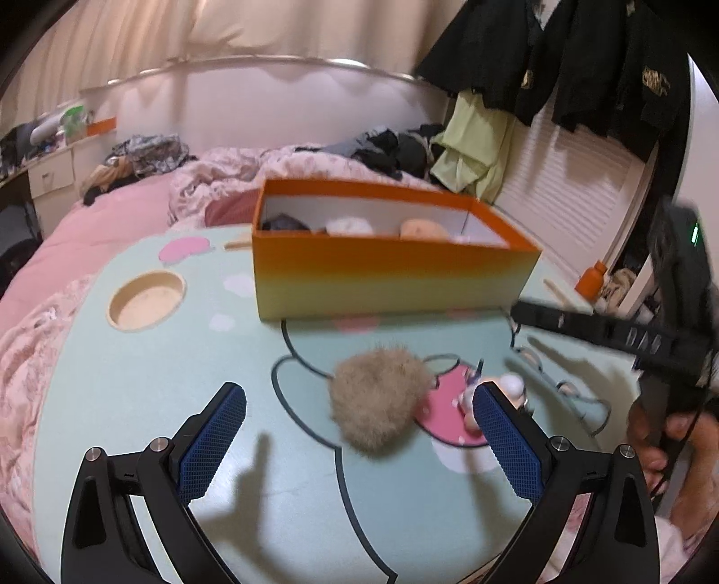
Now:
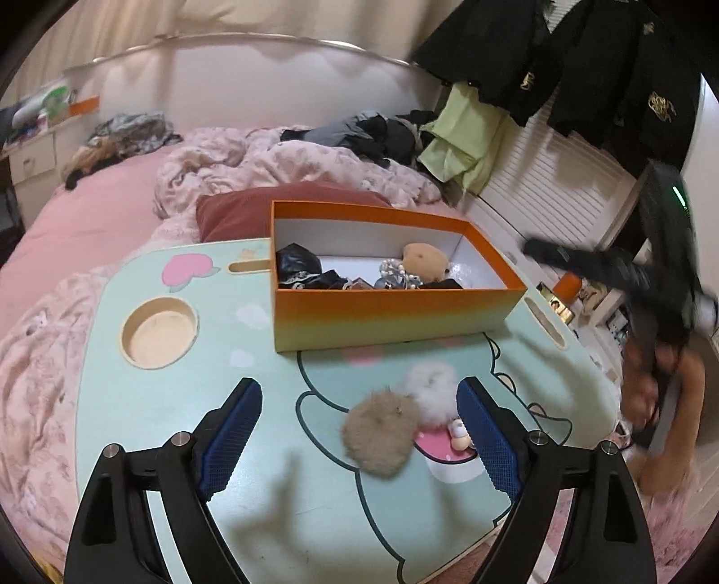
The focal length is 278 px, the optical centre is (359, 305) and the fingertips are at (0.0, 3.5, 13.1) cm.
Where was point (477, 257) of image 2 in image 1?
[485, 232]
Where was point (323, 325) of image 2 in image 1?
[308, 281]
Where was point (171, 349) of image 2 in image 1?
[155, 314]
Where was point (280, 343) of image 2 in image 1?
[263, 307]
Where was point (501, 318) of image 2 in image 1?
[516, 291]
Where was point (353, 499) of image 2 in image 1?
[330, 484]
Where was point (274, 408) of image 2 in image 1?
[248, 376]
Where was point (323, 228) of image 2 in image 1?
[317, 205]
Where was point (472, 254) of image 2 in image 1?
[480, 230]
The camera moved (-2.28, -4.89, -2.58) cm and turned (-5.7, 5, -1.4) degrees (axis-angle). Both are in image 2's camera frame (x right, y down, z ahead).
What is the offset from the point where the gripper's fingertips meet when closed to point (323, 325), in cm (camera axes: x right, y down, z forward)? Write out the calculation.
In image 1: (308, 281)
Lens distortion: small
Without the rotation = (308, 281) rotated by (5.7, -5, 1.4) degrees = (282, 250)
Parallax in y = 250 - 325 = -75 px
Pixels from centre = 250 - 305 = -55 px
Depth = (focal length × move down - pixels from centre × move ahead) / parallax = (278 × (-4.89) - (-55) × (-2.58)) / (-75) = (-1359.42 - 141.9) / (-75) = -1501.32 / (-75) = 20.0 cm
Right of the camera = (x - centre x) × depth / focal length = (323 - 359) × 20.0 / 278 = -2.6 cm
Down from the camera = (y - centre y) × depth / focal length = (325 - 305) × 20.0 / 278 = 1.4 cm
From the fingertips = (right, down, depth) - fingertips = (-2.6, 1.4, 20.0) - (0.0, 3.5, 13.1) = (-2.6, -2.1, 6.9) cm
Would closing now pinch that exact spot? no
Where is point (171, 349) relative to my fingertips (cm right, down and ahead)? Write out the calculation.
In image 1: (155, 314)
Lens distortion: too large to triangulate
Estimated depth ≈ 19.4 cm
Right of the camera ≈ -15.9 cm
Down from the camera ≈ 3.7 cm
From the fingertips = (right, down, depth) - fingertips = (-15.9, 3.7, 19.4) - (0.0, 3.5, 13.1) = (-15.9, 0.2, 6.3) cm
Would closing now pinch that exact spot? no
